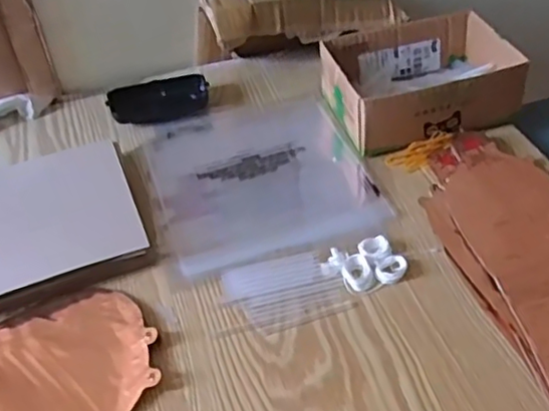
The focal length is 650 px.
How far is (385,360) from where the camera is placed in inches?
19.34

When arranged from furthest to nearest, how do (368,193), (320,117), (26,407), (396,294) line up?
1. (320,117)
2. (368,193)
3. (396,294)
4. (26,407)

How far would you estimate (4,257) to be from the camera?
613mm

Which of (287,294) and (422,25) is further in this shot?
(422,25)

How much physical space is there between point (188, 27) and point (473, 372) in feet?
1.777

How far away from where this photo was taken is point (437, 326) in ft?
1.677

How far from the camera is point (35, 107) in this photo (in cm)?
75.7

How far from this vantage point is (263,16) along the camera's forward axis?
756mm

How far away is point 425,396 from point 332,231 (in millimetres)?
182

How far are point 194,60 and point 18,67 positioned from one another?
205 mm

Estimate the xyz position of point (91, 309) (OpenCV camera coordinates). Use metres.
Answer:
(-0.154, 0.088, 0.550)

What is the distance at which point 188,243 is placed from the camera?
0.588 metres

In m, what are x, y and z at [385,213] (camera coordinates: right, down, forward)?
(0.105, 0.007, 0.606)

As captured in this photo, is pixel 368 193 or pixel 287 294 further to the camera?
pixel 368 193

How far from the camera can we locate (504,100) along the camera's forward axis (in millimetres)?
655

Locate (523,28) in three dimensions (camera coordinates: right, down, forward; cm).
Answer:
(36.9, -26.3, 94.4)

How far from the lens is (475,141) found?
64.5cm

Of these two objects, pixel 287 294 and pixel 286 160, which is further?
pixel 286 160

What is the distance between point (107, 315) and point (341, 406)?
207mm

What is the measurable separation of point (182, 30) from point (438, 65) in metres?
0.316

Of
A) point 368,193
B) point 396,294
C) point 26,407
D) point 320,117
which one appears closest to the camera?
point 26,407

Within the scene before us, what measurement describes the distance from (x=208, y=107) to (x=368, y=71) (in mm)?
189

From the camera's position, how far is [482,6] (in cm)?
91.1
